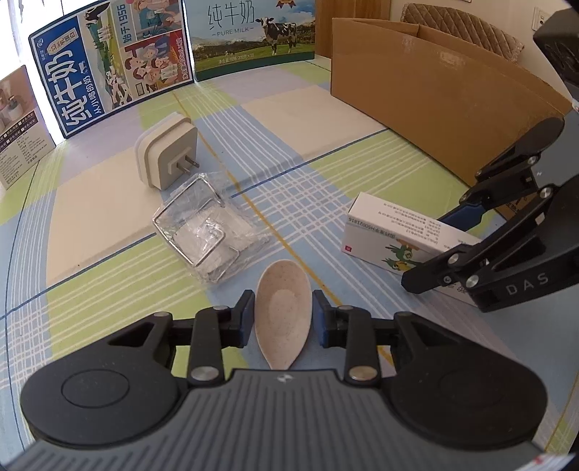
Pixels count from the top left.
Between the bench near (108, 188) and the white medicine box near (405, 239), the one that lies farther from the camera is the bench.
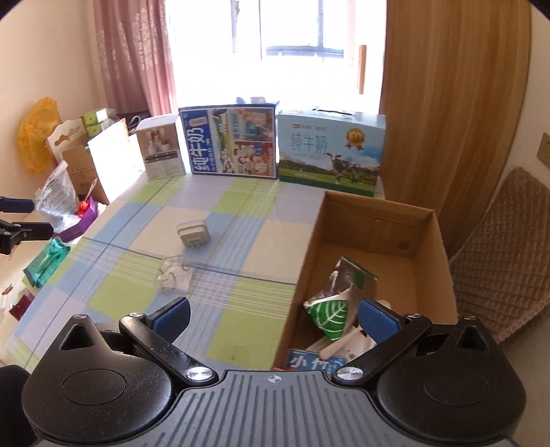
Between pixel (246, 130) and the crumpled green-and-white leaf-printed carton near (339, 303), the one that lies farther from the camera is pixel (246, 130).
